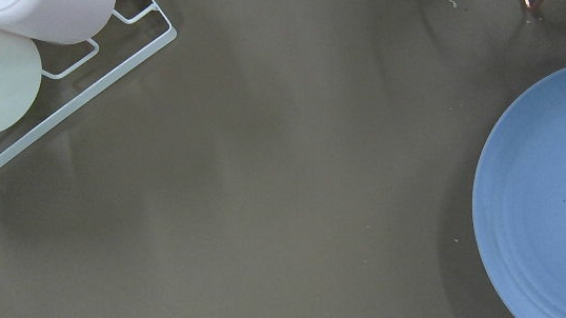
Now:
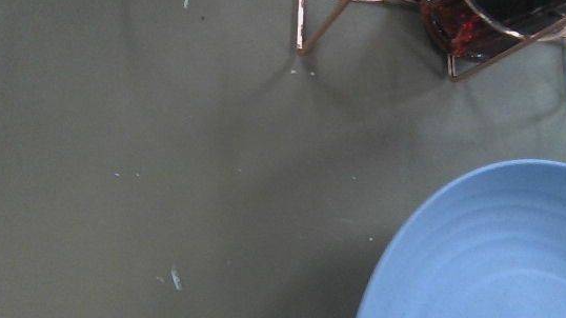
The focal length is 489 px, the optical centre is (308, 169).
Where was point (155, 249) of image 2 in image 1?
[482, 142]
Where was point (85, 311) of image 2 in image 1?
[458, 179]
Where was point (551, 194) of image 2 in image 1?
out of view
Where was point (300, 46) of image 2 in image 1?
[528, 6]
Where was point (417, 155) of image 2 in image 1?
out of view
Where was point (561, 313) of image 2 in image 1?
out of view
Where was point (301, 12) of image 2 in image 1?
out of view
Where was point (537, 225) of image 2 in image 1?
out of view
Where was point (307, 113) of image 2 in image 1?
[544, 44]
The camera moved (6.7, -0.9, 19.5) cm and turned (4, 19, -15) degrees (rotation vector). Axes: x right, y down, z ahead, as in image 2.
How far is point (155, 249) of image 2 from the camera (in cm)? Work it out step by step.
Same point in image 1: (482, 142)
Lens distortion: small
With the camera's turn undone = (482, 142) rotated by (-4, -19, 15) degrees = (311, 199)
Shift in x = 311 - 155 = 156 px
Pixels from centre = 311 - 308 = 3 px
Depth = (focal length × move right - pixels from centre × move ahead) / shift = (489 × 6.7 - 3 × 19.5) / 156 = (3276.3 - 58.5) / 156 = 3217.8 / 156 = 20.6 cm
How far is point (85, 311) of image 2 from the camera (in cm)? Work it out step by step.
Same point in image 1: (458, 179)
Lens distortion: small
With the camera's turn undone = (458, 179) rotated by (-4, -19, 15) degrees = (282, 228)
Shift in x = 282 - 85 = 197 px
Pixels from centre = 282 - 308 = -26 px
Depth = (focal length × move right - pixels from centre × move ahead) / shift = (489 × 6.7 - (-26) × 19.5) / 197 = (3276.3 - (-507)) / 197 = 3783.3 / 197 = 19.2 cm
